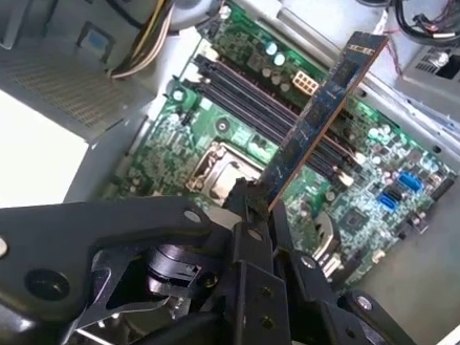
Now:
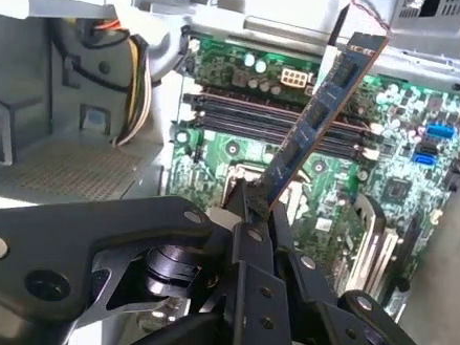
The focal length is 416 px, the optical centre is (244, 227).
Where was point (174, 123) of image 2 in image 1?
[175, 78]
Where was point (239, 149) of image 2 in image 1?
[228, 128]
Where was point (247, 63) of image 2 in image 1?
[268, 51]
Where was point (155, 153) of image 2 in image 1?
[146, 100]
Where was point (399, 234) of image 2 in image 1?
[342, 260]
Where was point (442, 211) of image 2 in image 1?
[385, 253]
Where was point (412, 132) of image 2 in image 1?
[386, 174]
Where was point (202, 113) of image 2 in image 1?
[207, 80]
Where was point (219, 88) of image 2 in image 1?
[233, 63]
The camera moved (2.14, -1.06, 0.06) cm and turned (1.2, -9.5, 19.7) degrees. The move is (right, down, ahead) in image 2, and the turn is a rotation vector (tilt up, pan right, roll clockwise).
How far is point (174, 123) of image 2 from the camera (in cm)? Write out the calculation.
Match in image 1: (175, 78)
Lens distortion: small
With the camera's turn undone = (175, 78) rotated by (-1.2, 9.5, -19.7) degrees = (200, 110)
Disparity in x = 200 − 174 = 26 px
Pixels from centre = 200 − 244 = -44 px
Depth = (focal length × move right − pixels from centre × move ahead) ÷ disparity = (416 × 2.14 − (-44) × 0.06) ÷ 26 = (890.24 − (-2.64)) ÷ 26 = 892.88 ÷ 26 = 34.3 cm
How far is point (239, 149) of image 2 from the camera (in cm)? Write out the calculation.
Match in image 1: (228, 128)
Lens distortion: small
With the camera's turn undone = (228, 128) rotated by (-1.2, 9.5, -19.7) degrees = (265, 136)
Disparity in x = 265 − 239 = 26 px
Pixels from centre = 265 − 244 = 21 px
Depth = (focal length × move right − pixels from centre × move ahead) ÷ disparity = (416 × 2.14 − 21 × 0.06) ÷ 26 = (890.24 − 1.26) ÷ 26 = 888.98 ÷ 26 = 34.2 cm
